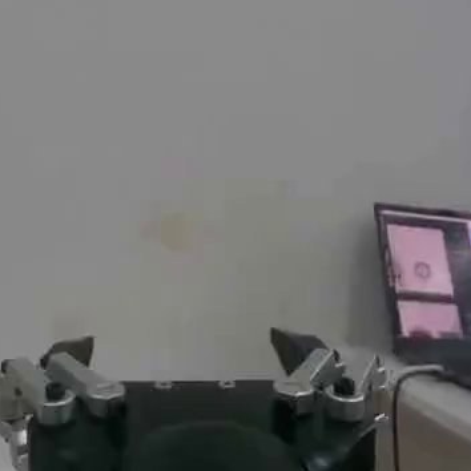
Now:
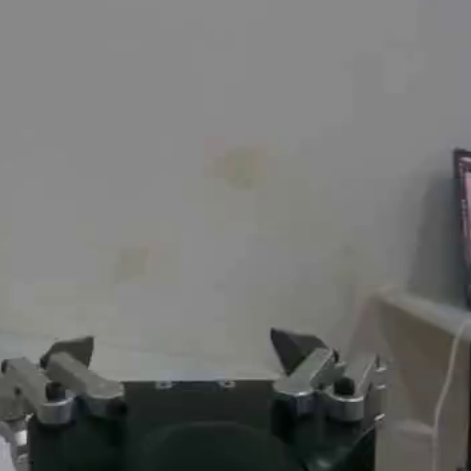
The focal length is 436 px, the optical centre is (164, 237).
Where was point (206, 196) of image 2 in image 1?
[142, 262]
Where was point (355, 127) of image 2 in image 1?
[281, 187]
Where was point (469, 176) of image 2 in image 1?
[390, 228]
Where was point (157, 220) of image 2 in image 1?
[94, 288]
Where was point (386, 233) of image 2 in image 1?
[320, 286]
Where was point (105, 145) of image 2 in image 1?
[39, 218]
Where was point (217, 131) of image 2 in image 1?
[148, 198]
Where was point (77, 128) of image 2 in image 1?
[11, 203]
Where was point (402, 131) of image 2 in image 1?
[325, 188]
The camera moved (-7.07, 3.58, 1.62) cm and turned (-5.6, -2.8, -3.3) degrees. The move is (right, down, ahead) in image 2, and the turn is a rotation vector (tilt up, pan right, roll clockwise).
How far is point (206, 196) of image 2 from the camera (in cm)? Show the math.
Match in image 1: (142, 262)
Lens distortion: small
Corrected for the turn = (142, 262) rotated by (5.6, 2.8, 3.3) degrees = (163, 219)
Shift in x = 163 − 206 = -43 px
Pixels from centre = 163 − 164 = -1 px
Depth = (focal length × move right − pixels from centre × move ahead) ÷ shift = (436 × (-7.07) − (-1) × 1.62) ÷ (-43) = (-3082.52 − (-1.62)) ÷ (-43) = -3080.9 ÷ (-43) = 71.6 cm
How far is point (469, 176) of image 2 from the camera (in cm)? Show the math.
Match in image 1: (390, 228)
Lens distortion: too large to triangulate
Estimated depth ≈ 68.9 cm
